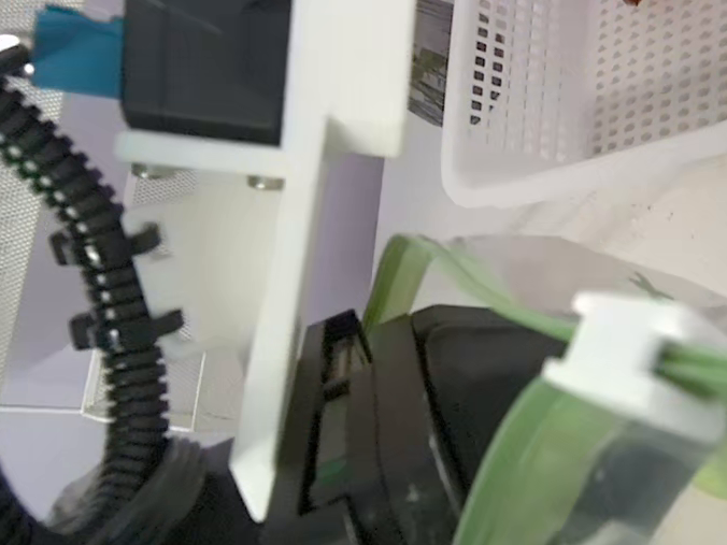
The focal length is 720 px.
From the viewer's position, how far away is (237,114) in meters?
0.129

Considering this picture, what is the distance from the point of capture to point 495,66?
0.516 metres

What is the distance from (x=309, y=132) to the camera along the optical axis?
129mm

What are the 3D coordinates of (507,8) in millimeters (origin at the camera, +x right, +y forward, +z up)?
(108, 522, 184)

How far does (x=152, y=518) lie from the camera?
144mm

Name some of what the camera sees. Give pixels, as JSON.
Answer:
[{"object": "white slider", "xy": [636, 363]}]

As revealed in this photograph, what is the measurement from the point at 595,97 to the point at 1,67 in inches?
17.86

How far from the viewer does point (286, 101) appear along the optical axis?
12.9 cm

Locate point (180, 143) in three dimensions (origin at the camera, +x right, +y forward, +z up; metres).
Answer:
(-0.028, 0.134, 0.021)

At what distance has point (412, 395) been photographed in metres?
0.136

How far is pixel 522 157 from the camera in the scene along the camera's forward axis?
506mm

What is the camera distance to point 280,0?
0.127 meters
